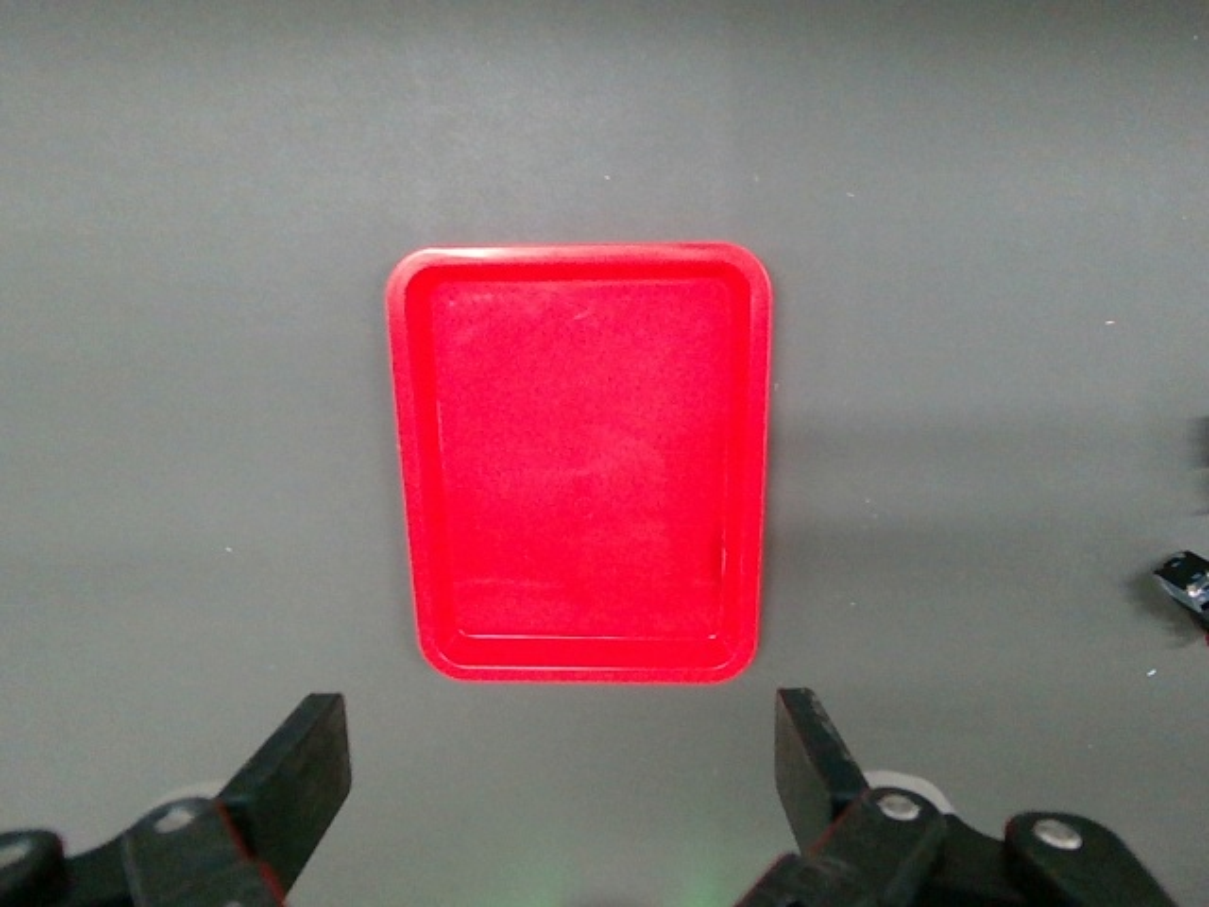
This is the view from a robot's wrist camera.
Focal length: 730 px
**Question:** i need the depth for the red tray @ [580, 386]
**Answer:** About 540 millimetres

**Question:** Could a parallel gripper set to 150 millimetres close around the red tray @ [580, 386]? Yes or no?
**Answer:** No

